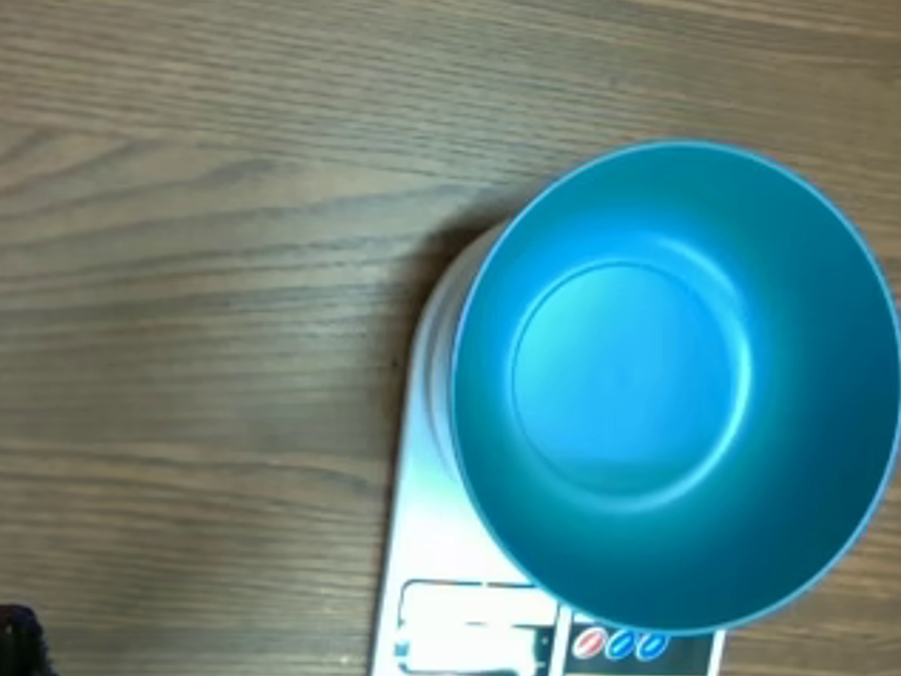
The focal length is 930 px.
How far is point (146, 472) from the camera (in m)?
0.364
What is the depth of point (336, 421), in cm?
38.3
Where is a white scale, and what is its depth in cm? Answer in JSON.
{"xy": [487, 657], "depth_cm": 38.2}
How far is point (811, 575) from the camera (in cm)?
32.8
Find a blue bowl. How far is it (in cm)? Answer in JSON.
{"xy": [683, 362], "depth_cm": 38.5}
